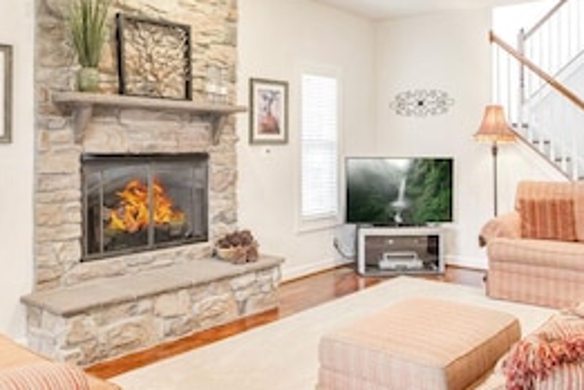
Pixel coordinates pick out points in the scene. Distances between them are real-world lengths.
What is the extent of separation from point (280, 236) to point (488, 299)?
6.22 ft

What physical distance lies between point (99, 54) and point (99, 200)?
97 cm

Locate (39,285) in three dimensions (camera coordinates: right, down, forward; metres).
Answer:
(-1.54, 0.54, 3.94)

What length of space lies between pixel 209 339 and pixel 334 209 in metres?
2.48

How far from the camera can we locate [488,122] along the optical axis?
566 cm

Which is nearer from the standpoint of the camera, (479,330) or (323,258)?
(479,330)

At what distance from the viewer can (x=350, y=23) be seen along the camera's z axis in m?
6.28

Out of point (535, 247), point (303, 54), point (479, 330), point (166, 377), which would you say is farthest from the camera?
point (303, 54)

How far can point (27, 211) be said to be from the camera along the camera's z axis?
3878 mm

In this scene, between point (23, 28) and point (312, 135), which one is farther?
point (312, 135)

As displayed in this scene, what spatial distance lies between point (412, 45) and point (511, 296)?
295cm

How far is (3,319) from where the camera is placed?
3.80m

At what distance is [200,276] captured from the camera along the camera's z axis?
423cm

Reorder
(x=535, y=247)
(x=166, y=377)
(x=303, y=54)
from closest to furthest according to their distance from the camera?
(x=166, y=377), (x=535, y=247), (x=303, y=54)

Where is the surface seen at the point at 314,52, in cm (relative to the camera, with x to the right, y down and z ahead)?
(24, -141, 586)

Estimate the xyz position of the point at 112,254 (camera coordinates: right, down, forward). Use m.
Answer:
(-1.20, 0.39, 4.30)

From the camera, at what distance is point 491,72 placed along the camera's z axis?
5950mm

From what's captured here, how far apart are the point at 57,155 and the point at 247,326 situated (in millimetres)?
1685

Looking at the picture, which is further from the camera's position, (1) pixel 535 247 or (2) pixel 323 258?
(2) pixel 323 258

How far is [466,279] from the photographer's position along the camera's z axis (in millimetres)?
5645

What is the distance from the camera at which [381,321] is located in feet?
9.37

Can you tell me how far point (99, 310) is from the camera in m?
3.71

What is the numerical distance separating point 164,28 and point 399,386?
10.2ft
